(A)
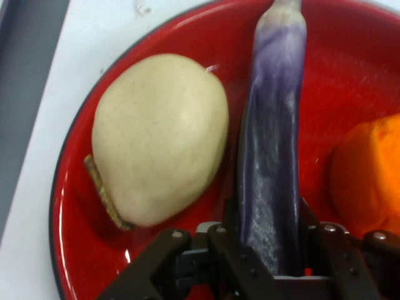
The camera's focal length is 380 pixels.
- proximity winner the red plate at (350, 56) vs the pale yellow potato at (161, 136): pale yellow potato
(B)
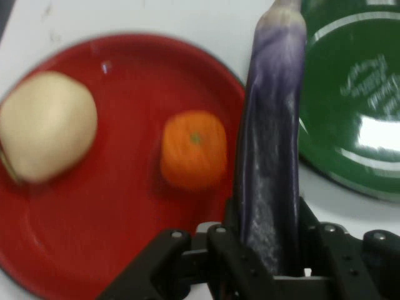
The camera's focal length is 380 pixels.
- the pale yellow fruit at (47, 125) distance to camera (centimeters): 29.5
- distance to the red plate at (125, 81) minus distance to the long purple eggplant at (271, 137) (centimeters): 19.4
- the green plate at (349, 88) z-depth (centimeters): 33.5
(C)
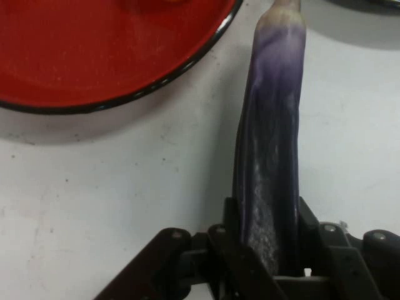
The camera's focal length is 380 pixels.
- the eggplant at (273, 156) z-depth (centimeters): 16.6
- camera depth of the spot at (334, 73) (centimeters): 25.5
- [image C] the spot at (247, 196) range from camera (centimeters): 16.2
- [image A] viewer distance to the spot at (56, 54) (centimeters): 28.4
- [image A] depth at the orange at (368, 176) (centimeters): 17.8
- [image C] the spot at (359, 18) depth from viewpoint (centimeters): 26.3
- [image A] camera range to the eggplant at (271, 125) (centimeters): 16.9
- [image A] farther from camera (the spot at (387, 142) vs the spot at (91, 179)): spot at (91, 179)
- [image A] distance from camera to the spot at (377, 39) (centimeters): 22.2
